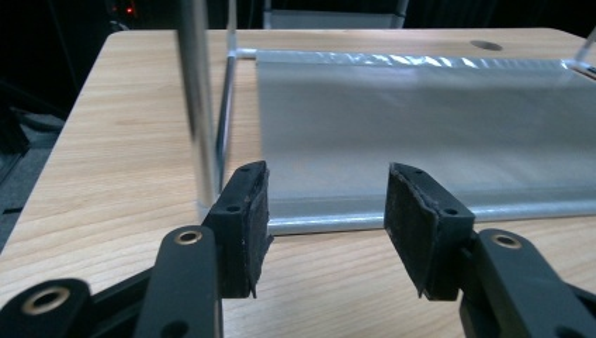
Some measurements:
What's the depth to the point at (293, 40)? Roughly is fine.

17 inches

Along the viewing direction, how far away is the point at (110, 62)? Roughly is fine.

13 inches

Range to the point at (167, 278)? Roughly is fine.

2 inches

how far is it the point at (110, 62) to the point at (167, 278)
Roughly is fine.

14 inches

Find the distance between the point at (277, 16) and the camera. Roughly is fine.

61 inches

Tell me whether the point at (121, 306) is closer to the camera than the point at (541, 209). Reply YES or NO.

YES

